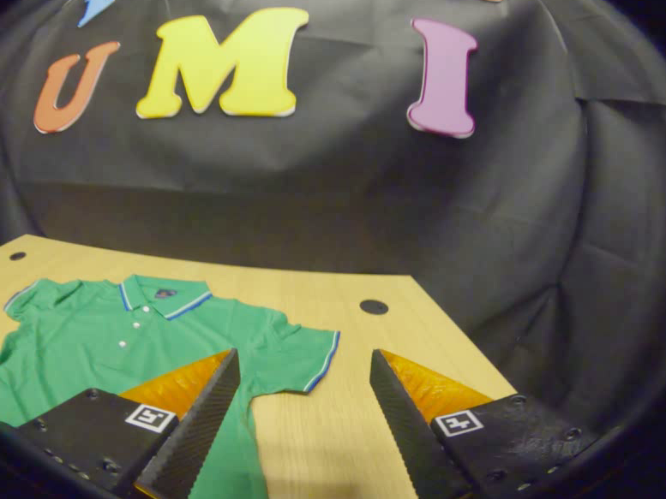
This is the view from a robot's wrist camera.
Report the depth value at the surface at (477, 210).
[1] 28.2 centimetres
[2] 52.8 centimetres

2

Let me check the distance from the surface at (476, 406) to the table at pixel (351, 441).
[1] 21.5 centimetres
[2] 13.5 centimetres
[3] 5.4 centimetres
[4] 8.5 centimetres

1

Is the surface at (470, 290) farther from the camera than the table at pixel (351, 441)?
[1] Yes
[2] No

1

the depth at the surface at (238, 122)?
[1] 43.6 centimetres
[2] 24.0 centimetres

1

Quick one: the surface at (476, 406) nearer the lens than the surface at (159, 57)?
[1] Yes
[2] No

1

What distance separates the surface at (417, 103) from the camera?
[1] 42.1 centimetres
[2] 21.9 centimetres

1

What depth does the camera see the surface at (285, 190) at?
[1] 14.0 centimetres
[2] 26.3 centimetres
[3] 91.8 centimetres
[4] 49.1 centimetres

4

